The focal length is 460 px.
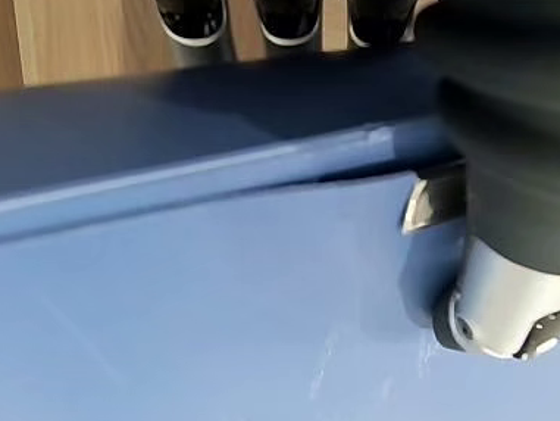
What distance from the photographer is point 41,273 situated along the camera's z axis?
0.072m

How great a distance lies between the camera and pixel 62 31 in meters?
0.403

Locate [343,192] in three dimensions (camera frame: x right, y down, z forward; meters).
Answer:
(0.011, -0.003, 0.078)

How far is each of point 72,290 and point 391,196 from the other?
0.054 metres

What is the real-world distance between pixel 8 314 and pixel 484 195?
0.246 feet

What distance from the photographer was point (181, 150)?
0.237 ft

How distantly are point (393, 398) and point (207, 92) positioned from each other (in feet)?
0.264

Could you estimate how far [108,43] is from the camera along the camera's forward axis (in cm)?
43.8

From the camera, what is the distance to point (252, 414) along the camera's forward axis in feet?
0.318

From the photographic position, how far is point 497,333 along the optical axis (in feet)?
0.272

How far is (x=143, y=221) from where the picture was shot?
7.2 centimetres

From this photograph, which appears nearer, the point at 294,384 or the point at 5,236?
the point at 5,236

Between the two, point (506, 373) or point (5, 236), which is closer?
point (5, 236)

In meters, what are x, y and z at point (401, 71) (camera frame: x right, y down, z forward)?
(0.024, -0.027, 0.089)

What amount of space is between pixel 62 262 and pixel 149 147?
21mm

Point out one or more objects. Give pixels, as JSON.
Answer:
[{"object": "blue cover", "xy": [147, 373]}]

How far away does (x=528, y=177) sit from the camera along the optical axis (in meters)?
0.061
